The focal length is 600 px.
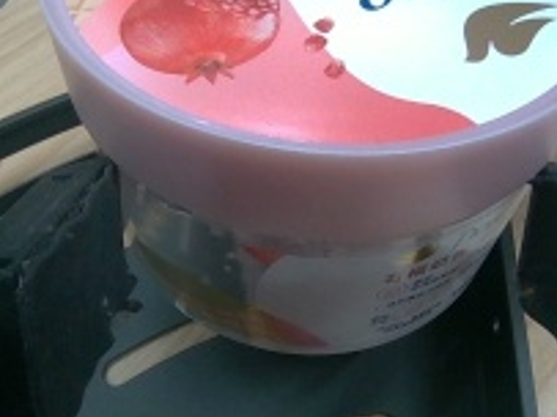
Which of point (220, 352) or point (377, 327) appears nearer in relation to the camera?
point (377, 327)

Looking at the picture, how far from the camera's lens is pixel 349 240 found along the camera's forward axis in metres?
0.08

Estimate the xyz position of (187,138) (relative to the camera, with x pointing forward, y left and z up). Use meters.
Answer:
(0.069, 0.011, 0.008)

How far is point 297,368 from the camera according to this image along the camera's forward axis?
0.17m

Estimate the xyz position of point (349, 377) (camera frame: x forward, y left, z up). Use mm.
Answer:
(166, -19, -46)

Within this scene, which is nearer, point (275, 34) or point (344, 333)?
point (275, 34)

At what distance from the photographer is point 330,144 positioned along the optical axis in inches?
2.61

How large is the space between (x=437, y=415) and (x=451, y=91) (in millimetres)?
114

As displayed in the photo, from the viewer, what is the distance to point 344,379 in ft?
0.54

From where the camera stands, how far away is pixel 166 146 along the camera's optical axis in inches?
2.85

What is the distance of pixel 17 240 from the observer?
0.236 feet

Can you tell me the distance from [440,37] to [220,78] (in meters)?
0.03

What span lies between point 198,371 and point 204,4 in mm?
117

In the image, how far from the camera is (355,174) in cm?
6.7

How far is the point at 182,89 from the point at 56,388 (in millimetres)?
40

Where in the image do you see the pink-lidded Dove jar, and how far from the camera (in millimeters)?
(333, 83), 72 millimeters

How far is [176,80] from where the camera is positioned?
7.3 cm

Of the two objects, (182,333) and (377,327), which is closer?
(377,327)
